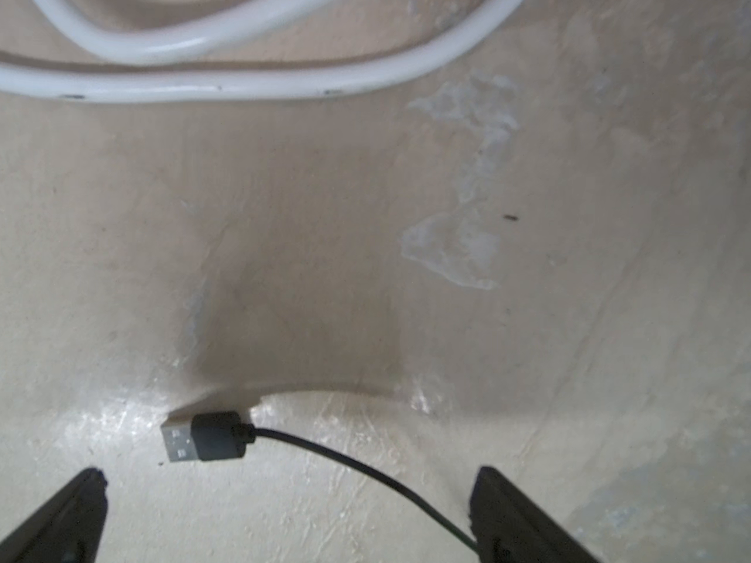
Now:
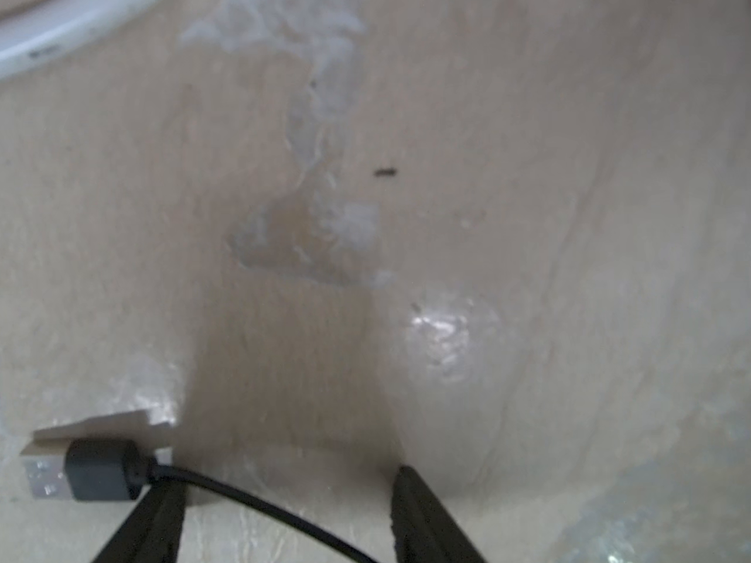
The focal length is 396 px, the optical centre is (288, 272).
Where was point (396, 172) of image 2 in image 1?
[517, 219]
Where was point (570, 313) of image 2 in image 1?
[607, 342]
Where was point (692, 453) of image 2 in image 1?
[672, 466]
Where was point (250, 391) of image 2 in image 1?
[381, 346]
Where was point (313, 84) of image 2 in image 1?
[480, 152]
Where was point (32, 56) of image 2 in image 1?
[325, 92]
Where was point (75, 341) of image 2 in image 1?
[272, 279]
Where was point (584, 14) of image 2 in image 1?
[646, 154]
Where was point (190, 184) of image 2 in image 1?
[385, 193]
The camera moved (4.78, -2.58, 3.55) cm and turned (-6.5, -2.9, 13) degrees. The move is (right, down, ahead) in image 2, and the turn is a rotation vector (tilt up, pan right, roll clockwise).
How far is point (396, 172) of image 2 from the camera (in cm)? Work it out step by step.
Same point in image 1: (517, 219)
Lens distortion: small
With the camera's turn undone = (517, 219) rotated by (6.5, 2.9, -13) degrees = (528, 114)
Disparity in x = 528 - 396 = 132 px
Pixels from centre = 528 - 288 = 240 px
Depth = (focal length * move right - pixels from centre * move ahead) / disparity = (396 * 4.78 - 240 * 3.55) / 132 = (1892.88 - 852) / 132 = 1040.88 / 132 = 7.9 cm
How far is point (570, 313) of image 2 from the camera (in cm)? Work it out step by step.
Same point in image 1: (607, 342)
Lens distortion: small
With the camera's turn undone = (607, 342) rotated by (6.5, 2.9, -13) degrees = (643, 220)
Disparity in y = 220 - 313 = -93 px
Pixels from centre = 220 - 272 = -52 px
Depth = (focal length * move down - pixels from centre * move ahead) / disparity = (396 * (-2.58) - (-52) * 3.55) / (-93) = (-1021.68 - (-184.6)) / (-93) = -837.08 / (-93) = 9.0 cm
